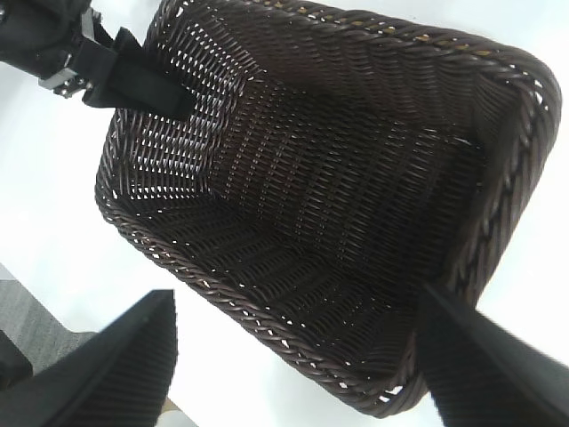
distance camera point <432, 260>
Approx. 31.2 cm.
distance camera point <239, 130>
Approx. 40.8 cm.
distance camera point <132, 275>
Approx. 44.9 cm.
